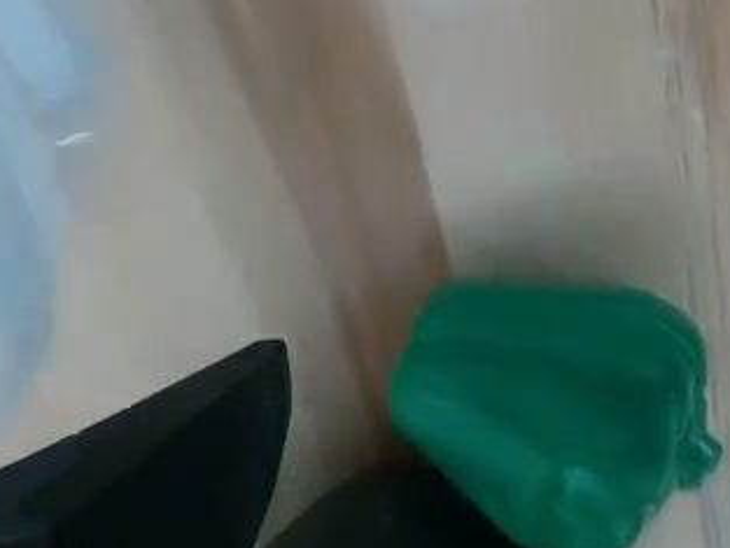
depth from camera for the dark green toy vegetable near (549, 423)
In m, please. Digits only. 0.119
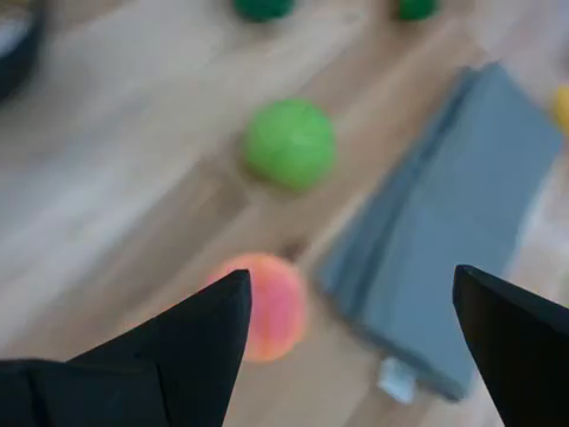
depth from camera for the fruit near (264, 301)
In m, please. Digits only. 0.176
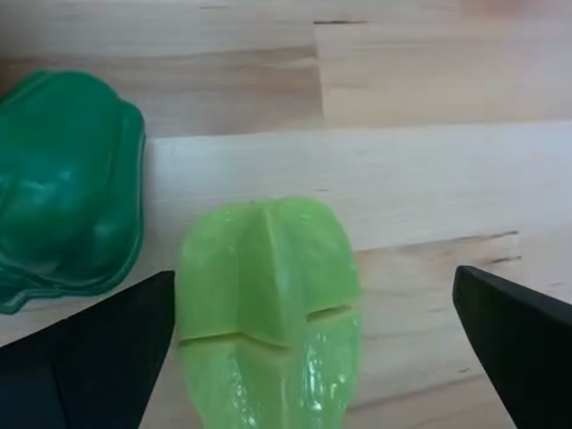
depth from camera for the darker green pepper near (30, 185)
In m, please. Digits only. 0.077
